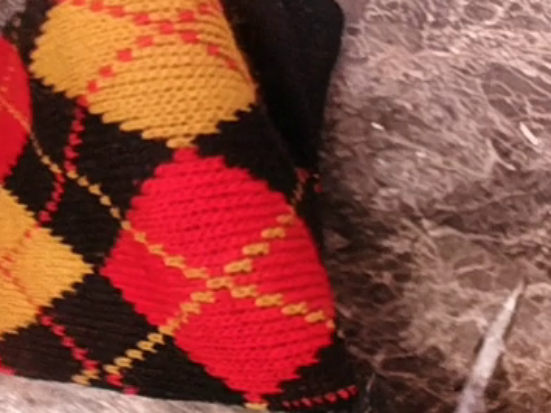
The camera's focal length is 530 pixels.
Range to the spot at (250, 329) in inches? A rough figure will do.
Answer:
3 inches
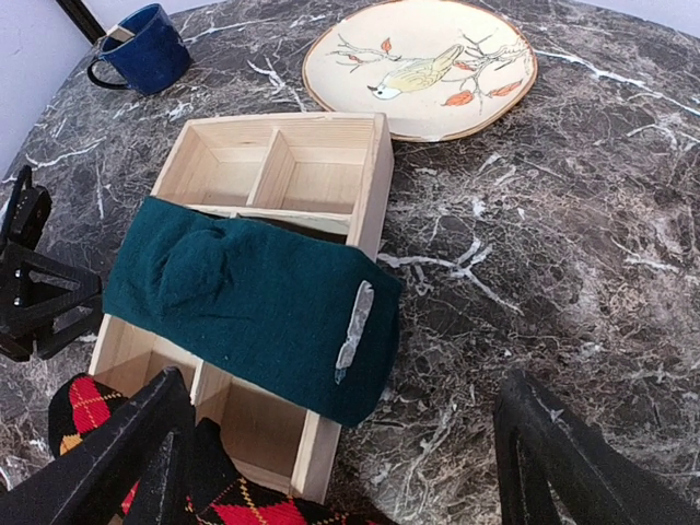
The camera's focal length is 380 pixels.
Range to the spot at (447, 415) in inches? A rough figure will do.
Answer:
8 inches
